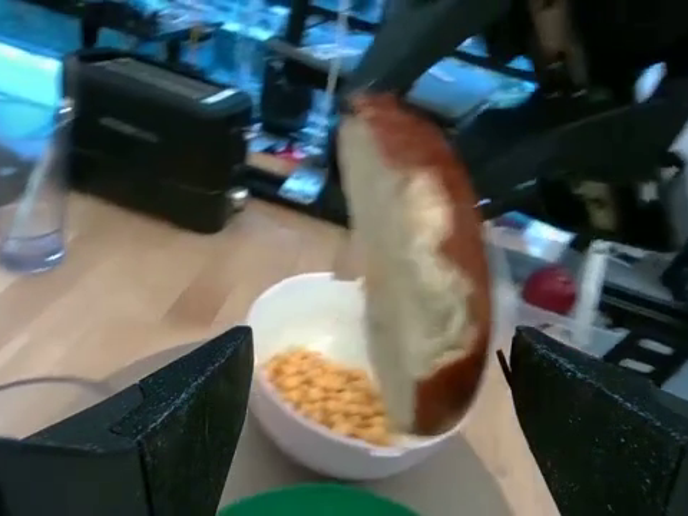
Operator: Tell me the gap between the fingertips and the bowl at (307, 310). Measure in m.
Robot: 0.313 m, roughly.
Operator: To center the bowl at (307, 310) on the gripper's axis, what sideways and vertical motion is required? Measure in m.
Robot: Move the gripper 0.034 m left and 0.128 m down.
